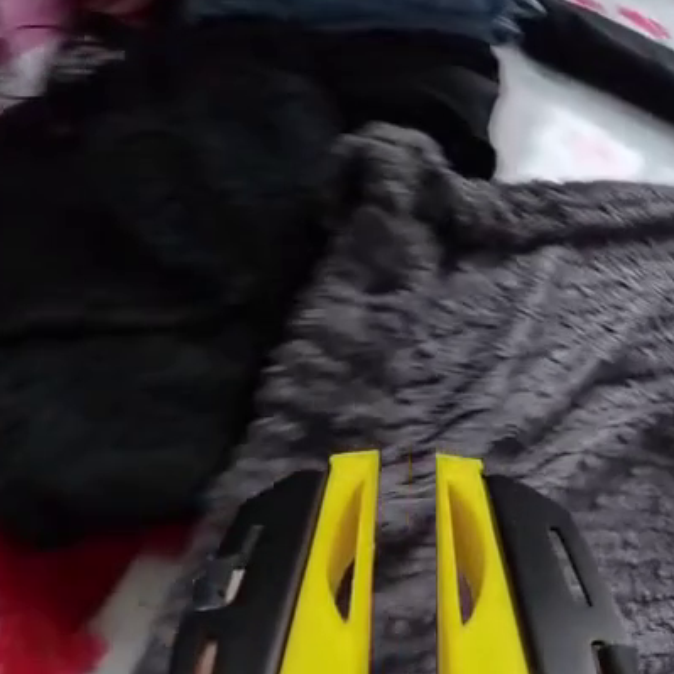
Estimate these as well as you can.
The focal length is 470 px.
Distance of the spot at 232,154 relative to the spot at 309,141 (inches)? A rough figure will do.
about 2 inches
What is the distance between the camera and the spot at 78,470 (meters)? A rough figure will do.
about 0.17 meters
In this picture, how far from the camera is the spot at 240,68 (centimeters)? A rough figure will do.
about 29 centimeters
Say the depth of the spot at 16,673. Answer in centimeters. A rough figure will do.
about 20 centimeters
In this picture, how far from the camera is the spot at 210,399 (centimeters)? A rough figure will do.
about 21 centimeters
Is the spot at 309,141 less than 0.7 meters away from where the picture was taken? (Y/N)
Y
